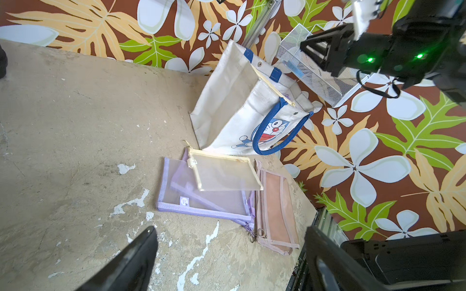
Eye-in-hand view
From where the picture was taken, the canvas bag @ (245, 104) is about 36.3 centimetres away.
The gap between the jaw tips and the blue handle @ (282, 102) is about 31.2 centimetres.
Compared with the fingertips, the canvas bag @ (245, 104) sits off to the side by 2.9 centimetres right.
